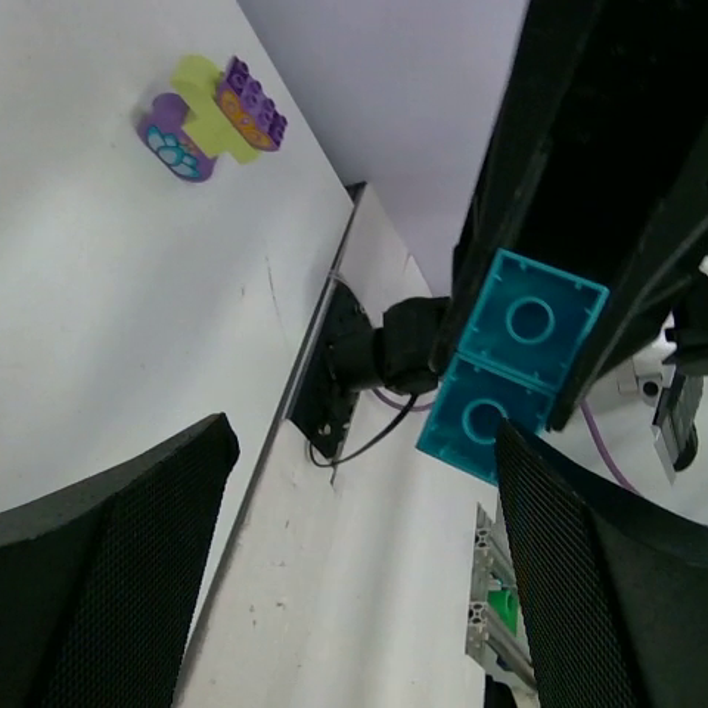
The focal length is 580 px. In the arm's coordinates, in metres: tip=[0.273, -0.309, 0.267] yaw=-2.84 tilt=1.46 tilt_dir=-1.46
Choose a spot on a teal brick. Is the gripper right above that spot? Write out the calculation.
Teal brick: pixel (518, 362)
Going straight down, the gripper lands: left of the image
Offset right in the image ≈ 0.024 m
Offset up in the image ≈ 0.021 m
Image right, in the arm's axes = (cos(yaw), sin(yaw)) = (cos(-2.84), sin(-2.84)) = (-0.955, -0.297)
Image up, in the arm's axes = (-sin(yaw), cos(yaw)) = (0.297, -0.955)
Move = offset right * image right + offset up * image up = 0.024 * (-0.955, -0.297) + 0.021 * (0.297, -0.955) = (-0.017, -0.027) m
New position = tip + move = (0.273, -0.309) + (-0.017, -0.027) = (0.256, -0.336) m
Length of the move = sqrt((-0.017)^2 + (-0.027)^2) = 0.032 m
Lined up (within 0.02 m)? 0.032 >= 0.02, so no
